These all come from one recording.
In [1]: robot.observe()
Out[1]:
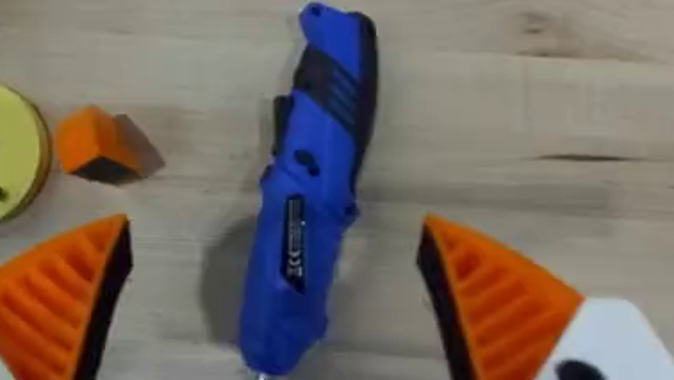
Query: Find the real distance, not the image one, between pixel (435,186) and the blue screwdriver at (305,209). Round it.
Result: 9 cm
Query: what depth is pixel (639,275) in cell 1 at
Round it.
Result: 40 cm
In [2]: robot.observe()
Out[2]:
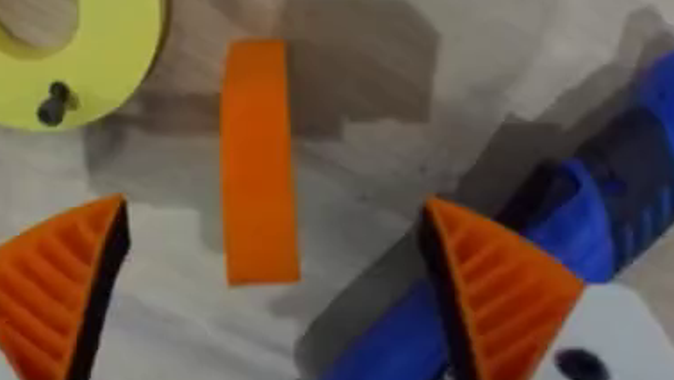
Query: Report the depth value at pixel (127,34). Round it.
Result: 21 cm
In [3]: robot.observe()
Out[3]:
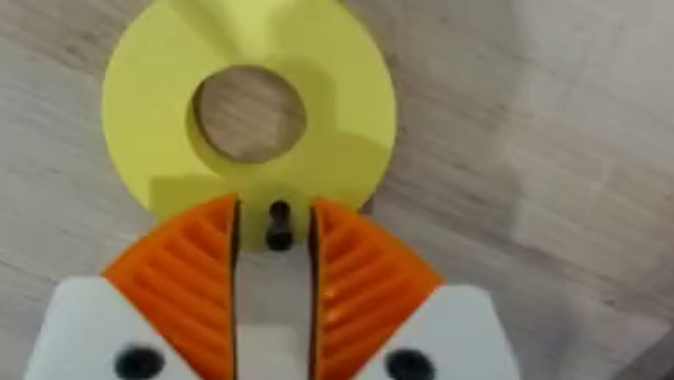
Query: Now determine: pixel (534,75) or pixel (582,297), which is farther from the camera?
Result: pixel (582,297)
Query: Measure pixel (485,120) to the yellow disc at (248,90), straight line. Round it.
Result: 8 cm
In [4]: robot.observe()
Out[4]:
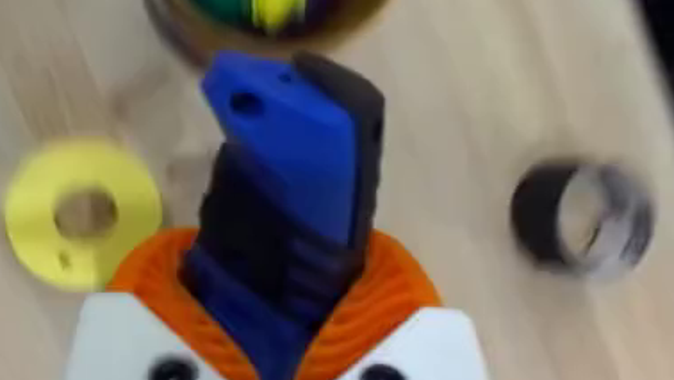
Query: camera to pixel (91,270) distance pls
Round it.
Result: 37 cm
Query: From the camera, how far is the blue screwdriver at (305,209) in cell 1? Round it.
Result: 35 cm
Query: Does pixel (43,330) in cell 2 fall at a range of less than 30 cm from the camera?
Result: yep
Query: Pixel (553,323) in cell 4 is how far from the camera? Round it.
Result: 54 cm
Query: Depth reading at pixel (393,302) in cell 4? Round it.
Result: 16 cm
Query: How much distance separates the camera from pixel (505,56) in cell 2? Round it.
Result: 25 cm
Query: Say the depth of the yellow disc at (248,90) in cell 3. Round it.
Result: 21 cm
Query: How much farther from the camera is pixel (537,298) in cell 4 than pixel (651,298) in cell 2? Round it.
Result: 22 cm
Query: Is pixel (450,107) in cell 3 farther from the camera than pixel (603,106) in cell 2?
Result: nope
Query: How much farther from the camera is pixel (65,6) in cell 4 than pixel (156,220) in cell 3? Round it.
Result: 15 cm
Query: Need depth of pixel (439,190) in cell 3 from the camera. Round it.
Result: 23 cm
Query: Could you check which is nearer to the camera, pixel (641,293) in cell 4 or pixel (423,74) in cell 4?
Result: pixel (423,74) in cell 4
